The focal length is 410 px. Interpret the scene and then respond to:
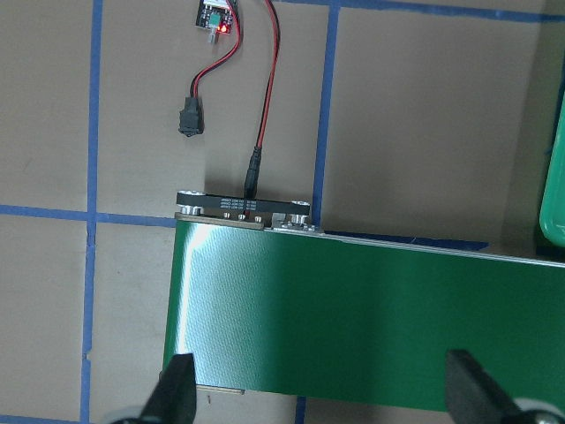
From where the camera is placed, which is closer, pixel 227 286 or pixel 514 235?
pixel 227 286

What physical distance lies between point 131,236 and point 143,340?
0.115m

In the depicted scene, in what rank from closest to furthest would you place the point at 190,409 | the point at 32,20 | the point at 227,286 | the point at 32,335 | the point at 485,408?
the point at 485,408 → the point at 190,409 → the point at 227,286 → the point at 32,20 → the point at 32,335

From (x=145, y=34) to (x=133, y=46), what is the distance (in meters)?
0.017

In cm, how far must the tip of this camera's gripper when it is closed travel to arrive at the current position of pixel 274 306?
21.0

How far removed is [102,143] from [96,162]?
2.1 centimetres

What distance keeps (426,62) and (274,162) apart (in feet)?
0.608

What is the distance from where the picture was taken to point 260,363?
37.1 centimetres

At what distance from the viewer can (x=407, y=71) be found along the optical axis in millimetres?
419

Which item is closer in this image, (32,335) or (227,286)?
(227,286)

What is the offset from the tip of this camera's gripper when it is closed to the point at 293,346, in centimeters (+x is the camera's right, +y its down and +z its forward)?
(-0.5, 6.3, 20.9)

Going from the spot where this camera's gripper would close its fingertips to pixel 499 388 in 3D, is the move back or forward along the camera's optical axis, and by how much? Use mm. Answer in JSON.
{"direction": "back", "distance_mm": 43}

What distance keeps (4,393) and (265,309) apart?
1.079ft

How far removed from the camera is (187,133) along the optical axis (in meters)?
0.417

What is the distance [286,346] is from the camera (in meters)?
0.370

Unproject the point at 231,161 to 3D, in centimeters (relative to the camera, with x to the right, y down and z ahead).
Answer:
(-5.6, -5.5, 42.8)

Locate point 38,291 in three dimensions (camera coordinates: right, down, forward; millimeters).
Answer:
(-268, 85, 444)

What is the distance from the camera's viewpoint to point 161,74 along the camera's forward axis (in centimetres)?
42.0

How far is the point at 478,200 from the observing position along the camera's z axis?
431 mm

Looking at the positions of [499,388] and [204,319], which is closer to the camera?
[499,388]

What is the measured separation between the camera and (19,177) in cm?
43.2

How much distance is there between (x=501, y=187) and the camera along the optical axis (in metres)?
0.430

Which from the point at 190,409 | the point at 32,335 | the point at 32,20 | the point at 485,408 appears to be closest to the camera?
the point at 485,408

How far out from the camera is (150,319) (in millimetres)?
445

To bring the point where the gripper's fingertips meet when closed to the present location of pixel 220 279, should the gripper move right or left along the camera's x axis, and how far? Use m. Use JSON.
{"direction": "left", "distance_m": 0.070}

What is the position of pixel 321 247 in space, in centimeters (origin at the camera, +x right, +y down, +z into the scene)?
(3.3, 3.0, 36.3)

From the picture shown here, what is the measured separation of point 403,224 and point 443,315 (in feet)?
0.347
